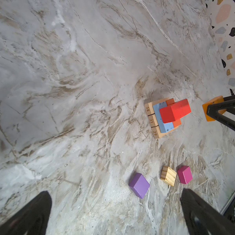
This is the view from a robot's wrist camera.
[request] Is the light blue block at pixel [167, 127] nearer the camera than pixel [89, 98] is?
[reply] no
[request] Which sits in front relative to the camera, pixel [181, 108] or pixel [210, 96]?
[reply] pixel [181, 108]
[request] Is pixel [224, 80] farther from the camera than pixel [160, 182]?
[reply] yes
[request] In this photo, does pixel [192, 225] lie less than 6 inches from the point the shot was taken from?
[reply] yes
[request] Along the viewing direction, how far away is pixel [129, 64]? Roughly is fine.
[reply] approximately 12 inches
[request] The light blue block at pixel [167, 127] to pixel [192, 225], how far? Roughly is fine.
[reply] approximately 9 inches
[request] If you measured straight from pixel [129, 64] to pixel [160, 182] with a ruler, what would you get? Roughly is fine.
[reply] approximately 10 inches
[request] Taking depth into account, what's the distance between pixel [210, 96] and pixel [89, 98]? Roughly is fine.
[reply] approximately 18 inches
